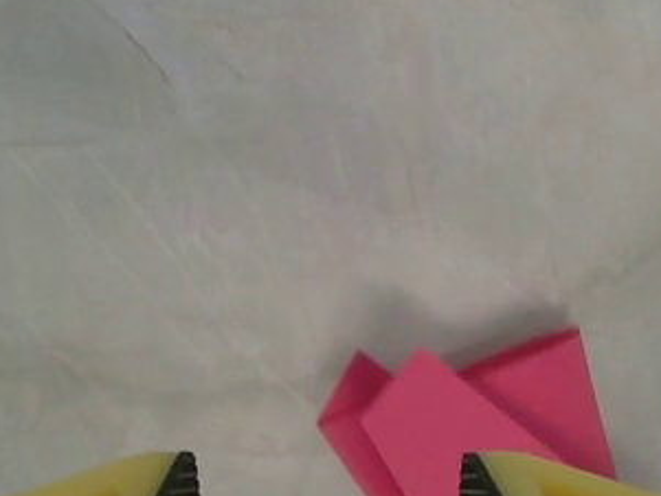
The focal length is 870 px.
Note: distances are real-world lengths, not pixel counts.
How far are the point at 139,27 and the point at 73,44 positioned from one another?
0.048 ft

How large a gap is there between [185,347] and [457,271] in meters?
0.07

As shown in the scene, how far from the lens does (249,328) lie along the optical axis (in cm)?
19.1

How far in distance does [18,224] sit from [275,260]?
0.06m

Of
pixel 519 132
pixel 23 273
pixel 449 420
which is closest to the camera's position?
pixel 23 273

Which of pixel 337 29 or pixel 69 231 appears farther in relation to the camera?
pixel 337 29

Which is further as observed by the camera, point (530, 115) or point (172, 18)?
point (530, 115)

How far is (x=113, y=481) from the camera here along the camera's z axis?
0.273 ft

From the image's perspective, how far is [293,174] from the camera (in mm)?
197

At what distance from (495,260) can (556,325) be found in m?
0.03

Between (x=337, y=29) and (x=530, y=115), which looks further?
(x=530, y=115)

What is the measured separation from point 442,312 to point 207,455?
6.6 centimetres

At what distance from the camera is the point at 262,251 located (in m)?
0.19

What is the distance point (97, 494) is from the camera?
0.266ft

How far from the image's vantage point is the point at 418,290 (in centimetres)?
21.0

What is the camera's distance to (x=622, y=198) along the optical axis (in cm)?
24.0

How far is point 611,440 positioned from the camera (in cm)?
23.5

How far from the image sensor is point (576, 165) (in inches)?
9.19

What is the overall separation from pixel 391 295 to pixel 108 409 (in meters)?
0.07

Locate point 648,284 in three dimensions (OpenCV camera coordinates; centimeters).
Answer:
(8.9, 1.0, 24.4)

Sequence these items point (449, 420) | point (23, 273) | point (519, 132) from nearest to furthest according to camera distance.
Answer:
point (23, 273)
point (449, 420)
point (519, 132)

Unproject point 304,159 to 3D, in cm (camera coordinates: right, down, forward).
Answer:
(-0.6, -2.1, 19.8)

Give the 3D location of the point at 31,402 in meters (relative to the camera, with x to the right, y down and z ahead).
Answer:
(-0.058, 0.030, 0.170)
